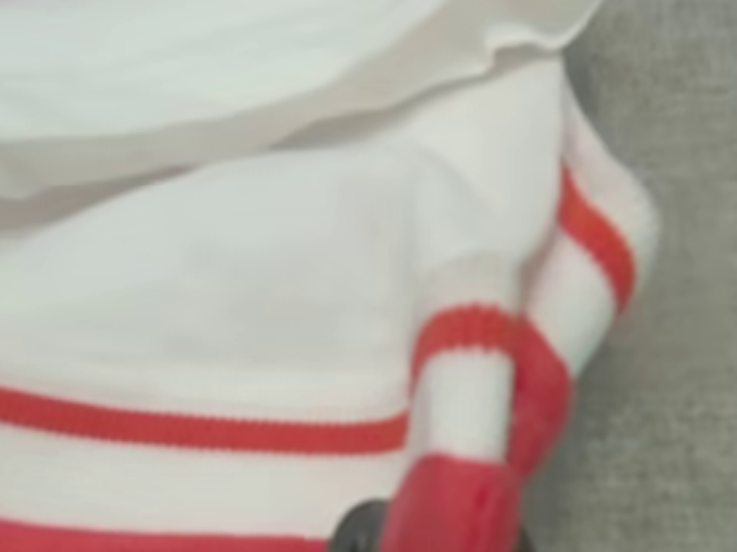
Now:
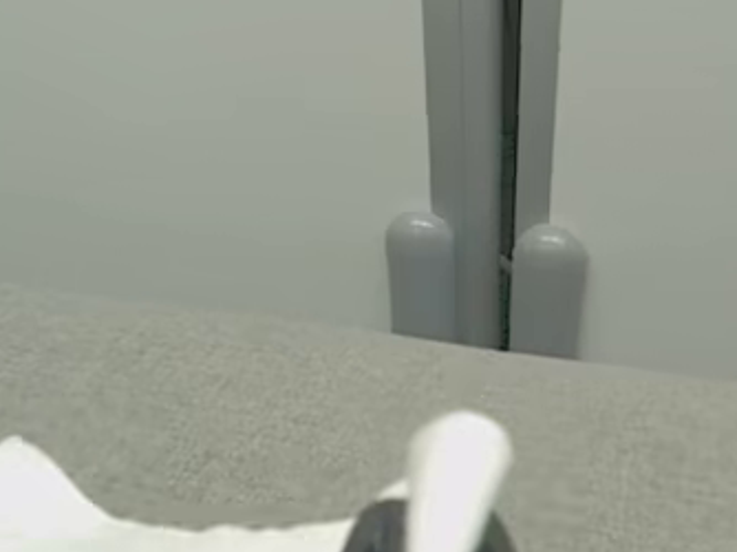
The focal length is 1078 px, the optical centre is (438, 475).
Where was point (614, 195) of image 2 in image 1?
out of view
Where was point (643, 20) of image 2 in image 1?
out of view
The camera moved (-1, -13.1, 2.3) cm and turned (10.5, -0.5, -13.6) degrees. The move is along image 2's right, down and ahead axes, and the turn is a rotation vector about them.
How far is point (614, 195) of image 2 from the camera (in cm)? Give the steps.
In image 1: out of view, so can't triangulate
Depth by eye ≈ 52.9 cm
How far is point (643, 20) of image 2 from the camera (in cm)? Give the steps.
In image 1: out of view, so can't triangulate
Depth by eye ≈ 46.8 cm
